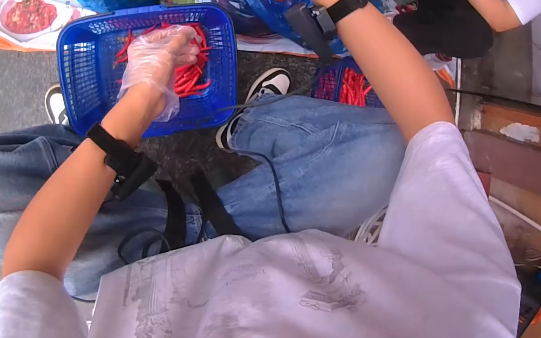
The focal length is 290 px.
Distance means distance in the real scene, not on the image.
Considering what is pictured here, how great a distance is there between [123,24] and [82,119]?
0.726 ft

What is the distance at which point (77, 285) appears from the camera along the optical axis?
31.6 cm

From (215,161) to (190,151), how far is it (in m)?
0.076

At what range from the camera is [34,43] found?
0.483 metres

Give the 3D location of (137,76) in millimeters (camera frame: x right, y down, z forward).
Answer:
(-169, -117, 330)

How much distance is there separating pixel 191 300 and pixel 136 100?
242mm

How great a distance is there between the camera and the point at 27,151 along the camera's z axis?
0.256 m

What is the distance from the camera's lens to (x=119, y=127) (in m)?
0.304

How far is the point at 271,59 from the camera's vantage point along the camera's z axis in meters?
0.785

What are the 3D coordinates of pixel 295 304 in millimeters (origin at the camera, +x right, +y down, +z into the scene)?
(26, 121, 240)

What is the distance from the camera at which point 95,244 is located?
1.085 ft

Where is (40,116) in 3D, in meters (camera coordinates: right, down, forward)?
(-0.577, -0.115, 0.558)

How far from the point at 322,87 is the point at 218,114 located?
454mm

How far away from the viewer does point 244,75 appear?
759 mm

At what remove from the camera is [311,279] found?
0.276 m

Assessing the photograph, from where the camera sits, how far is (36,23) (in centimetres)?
46.8
